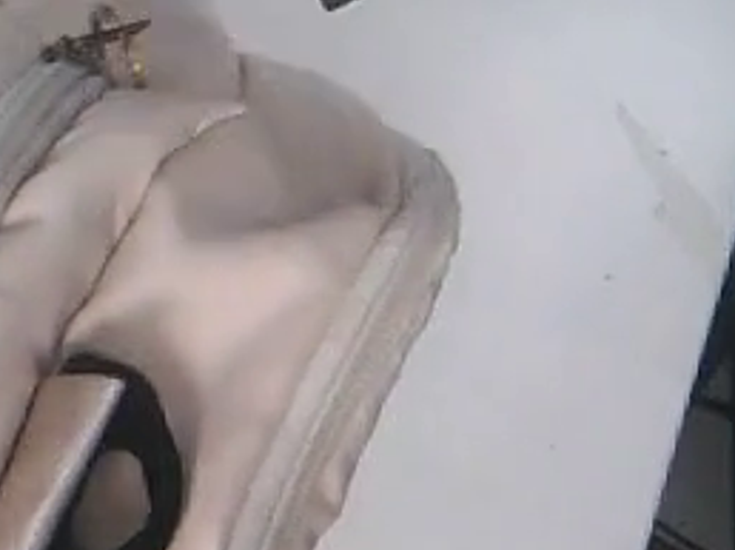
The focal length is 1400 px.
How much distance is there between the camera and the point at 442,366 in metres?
0.450

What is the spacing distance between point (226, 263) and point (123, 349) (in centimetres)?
2.7

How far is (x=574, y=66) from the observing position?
53.2cm

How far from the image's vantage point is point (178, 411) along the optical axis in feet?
0.808

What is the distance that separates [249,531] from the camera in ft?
0.787

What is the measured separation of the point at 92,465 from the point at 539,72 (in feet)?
1.093

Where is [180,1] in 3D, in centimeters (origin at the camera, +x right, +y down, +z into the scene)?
(-6.7, -9.8, 50.3)

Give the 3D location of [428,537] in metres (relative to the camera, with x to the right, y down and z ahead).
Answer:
(0.018, 0.077, 0.417)

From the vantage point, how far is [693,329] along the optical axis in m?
0.480

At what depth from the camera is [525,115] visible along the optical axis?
514mm

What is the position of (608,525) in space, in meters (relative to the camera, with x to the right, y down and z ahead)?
(0.071, 0.075, 0.434)

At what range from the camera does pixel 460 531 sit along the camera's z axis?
16.55 inches

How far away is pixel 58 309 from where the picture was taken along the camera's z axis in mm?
243

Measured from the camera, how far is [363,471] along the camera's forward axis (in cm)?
42.2
